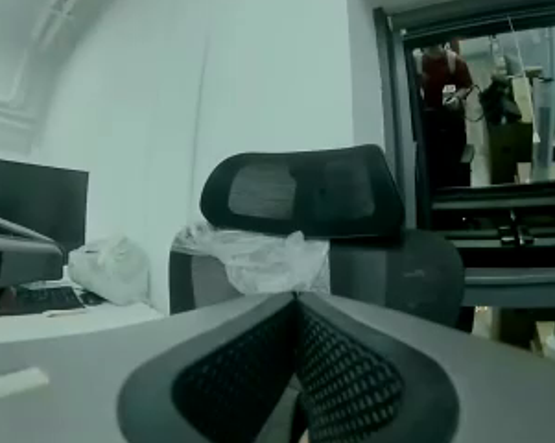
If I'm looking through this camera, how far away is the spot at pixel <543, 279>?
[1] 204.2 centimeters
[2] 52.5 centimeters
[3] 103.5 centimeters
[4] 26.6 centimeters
2
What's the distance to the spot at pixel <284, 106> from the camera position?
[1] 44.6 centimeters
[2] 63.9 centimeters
2
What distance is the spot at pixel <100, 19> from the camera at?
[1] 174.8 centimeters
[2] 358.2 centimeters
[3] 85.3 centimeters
1
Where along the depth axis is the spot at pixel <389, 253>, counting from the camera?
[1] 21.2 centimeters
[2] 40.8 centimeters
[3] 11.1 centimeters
2
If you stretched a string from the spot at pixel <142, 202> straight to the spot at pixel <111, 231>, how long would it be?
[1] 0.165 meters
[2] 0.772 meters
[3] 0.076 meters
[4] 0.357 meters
4
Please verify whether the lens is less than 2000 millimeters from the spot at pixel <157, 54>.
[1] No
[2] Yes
2
